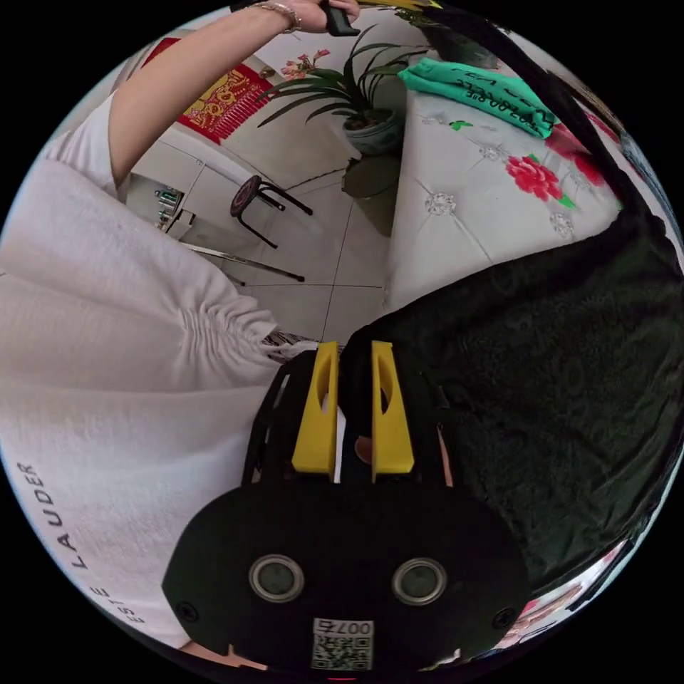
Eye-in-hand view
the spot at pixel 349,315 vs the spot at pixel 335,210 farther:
The spot at pixel 335,210.
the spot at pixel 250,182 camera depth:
1.25 metres.
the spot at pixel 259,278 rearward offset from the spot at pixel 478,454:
1.62 metres.
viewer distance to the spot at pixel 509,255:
0.17 metres.
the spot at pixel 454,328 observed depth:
0.19 metres.
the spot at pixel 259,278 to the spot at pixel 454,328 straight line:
1.97 metres.
